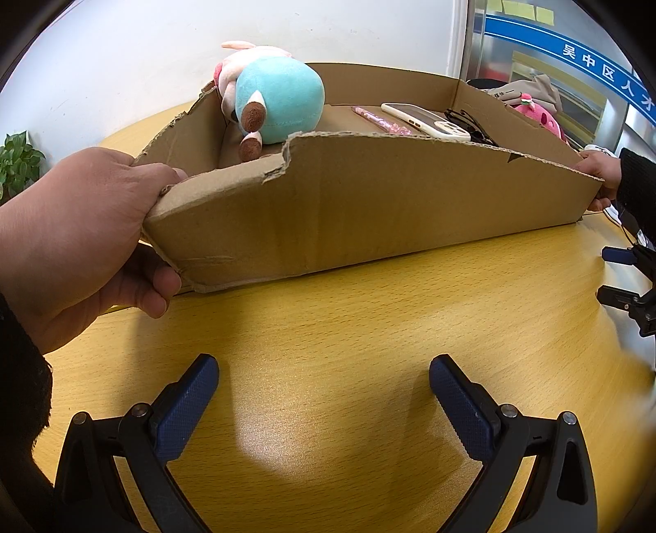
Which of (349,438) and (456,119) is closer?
(349,438)

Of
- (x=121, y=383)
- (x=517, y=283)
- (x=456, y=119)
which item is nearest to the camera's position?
(x=121, y=383)

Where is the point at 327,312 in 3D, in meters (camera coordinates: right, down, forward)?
(0.002, 0.016, 0.131)

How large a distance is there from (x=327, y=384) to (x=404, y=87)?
0.50 m

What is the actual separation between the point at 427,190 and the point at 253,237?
0.08m

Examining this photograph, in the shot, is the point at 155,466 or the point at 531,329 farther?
the point at 531,329

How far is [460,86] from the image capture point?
1.053 feet

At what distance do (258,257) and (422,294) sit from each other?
0.300ft

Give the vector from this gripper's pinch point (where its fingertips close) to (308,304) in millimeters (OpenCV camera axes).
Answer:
(-8, -23, 3)

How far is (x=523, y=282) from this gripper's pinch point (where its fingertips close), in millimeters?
150

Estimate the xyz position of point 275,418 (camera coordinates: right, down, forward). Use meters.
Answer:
(-0.021, 0.060, 0.098)

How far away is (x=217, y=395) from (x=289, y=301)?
0.06 m

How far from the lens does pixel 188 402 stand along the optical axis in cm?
7.7

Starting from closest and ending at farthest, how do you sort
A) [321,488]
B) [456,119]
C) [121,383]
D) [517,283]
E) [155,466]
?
[155,466]
[321,488]
[121,383]
[517,283]
[456,119]

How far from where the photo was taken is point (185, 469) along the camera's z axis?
0.08 m

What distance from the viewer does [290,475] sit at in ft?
0.27

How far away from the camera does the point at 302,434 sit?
94 mm

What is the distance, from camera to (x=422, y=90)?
14.02 inches

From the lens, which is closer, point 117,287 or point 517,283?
point 117,287

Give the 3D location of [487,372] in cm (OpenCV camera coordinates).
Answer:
(8.7, 4.8, 10.7)

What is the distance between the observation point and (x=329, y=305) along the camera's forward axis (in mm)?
133

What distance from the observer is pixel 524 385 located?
99 millimetres

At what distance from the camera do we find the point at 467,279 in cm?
14.3

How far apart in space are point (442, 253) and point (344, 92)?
36.2cm

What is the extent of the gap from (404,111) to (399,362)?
36.6cm

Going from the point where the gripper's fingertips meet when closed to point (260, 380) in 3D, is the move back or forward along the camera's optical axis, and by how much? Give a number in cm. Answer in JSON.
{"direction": "back", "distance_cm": 2.2}

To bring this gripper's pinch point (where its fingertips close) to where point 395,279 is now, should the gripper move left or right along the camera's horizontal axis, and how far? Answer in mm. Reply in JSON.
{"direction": "right", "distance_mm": 42}
